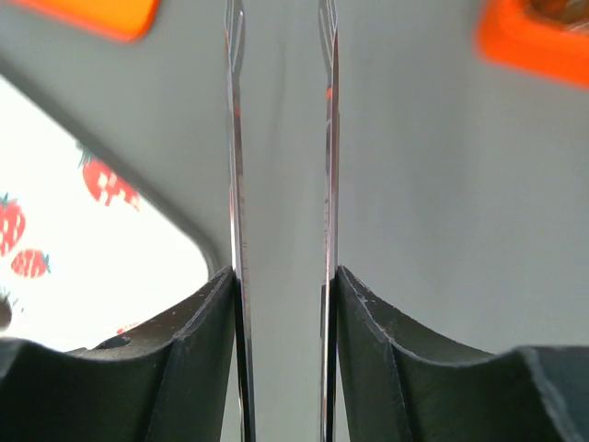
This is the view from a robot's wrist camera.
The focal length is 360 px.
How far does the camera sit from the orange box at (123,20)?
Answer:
31.1 cm
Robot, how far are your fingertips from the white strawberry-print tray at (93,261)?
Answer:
25.3 cm
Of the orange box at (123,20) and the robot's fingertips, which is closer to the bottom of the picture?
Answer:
The robot's fingertips
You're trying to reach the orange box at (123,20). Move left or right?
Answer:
Left
